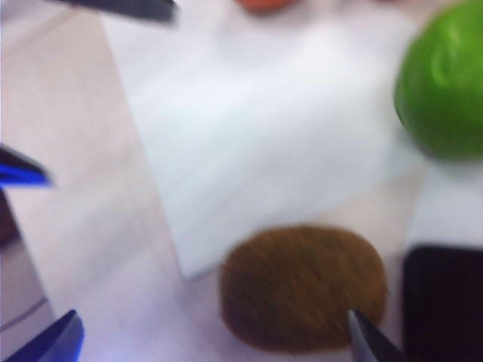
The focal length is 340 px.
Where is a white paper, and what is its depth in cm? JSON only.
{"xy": [267, 122], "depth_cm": 23.2}
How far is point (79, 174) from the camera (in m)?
0.25
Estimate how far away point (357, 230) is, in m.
0.18
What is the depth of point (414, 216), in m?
0.18
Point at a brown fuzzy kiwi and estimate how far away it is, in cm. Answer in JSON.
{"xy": [292, 282], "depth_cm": 12.6}
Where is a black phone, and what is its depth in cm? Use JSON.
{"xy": [443, 275], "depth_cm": 15.4}
